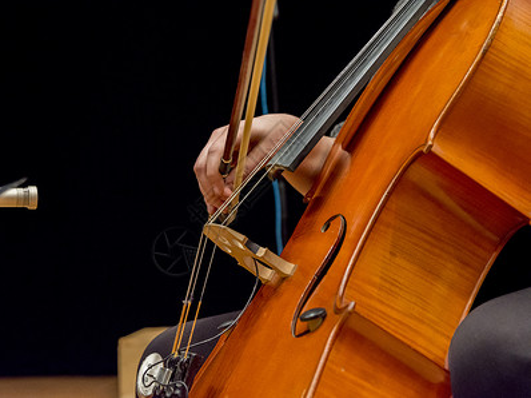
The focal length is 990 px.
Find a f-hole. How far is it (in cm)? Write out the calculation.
Position in the image: (319, 277)
Edges: (296, 337), (342, 215)
Span in pixels = √((342 - 296)² + (337 - 215)²) = 130 px
Physical span ≈ 13.0 cm
Depth = focal length · physical span / span in pixels = 990 · 13.0 / 130 = 99.0 cm
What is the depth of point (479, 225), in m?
1.001
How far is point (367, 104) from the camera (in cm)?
114.4
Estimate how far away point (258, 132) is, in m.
1.235
